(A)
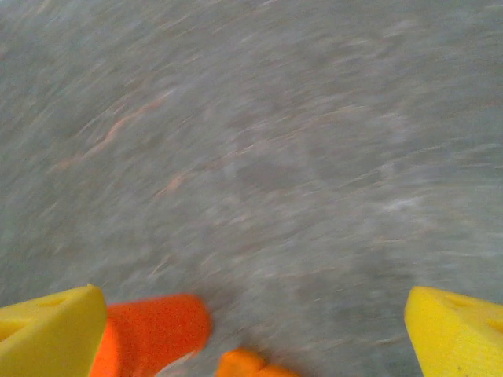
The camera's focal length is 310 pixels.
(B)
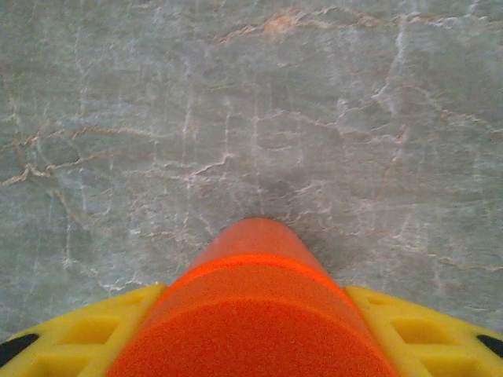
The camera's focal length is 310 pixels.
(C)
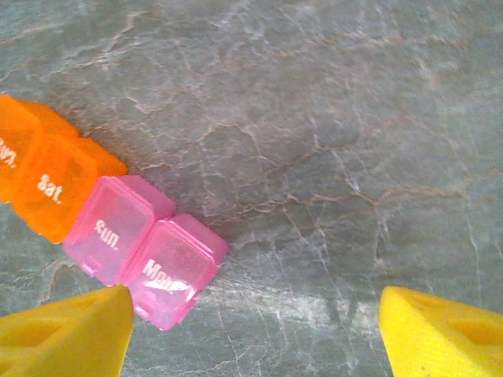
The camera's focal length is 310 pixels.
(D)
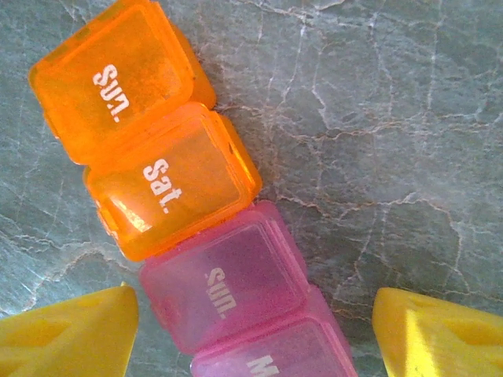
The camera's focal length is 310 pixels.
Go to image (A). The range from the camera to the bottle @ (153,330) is 19.5 centimetres.
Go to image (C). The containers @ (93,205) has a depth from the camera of 12.0 centimetres.
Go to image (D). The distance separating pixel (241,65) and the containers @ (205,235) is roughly 5.1 centimetres.
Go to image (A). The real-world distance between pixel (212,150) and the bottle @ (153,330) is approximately 16.8 centimetres.
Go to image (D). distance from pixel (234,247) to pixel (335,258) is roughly 3.6 centimetres
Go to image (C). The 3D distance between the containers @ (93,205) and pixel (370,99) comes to 11.4 centimetres.
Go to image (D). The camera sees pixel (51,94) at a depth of 7.9 centimetres.
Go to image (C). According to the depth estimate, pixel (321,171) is 12.2 centimetres from the camera.
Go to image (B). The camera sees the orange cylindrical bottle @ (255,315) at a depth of 5.3 centimetres.
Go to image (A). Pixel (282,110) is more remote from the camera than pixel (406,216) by 5.7 centimetres.
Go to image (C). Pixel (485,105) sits 10.7 centimetres from the camera.
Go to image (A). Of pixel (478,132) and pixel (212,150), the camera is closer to pixel (478,132).
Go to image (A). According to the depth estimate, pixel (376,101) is 25.7 centimetres from the camera.
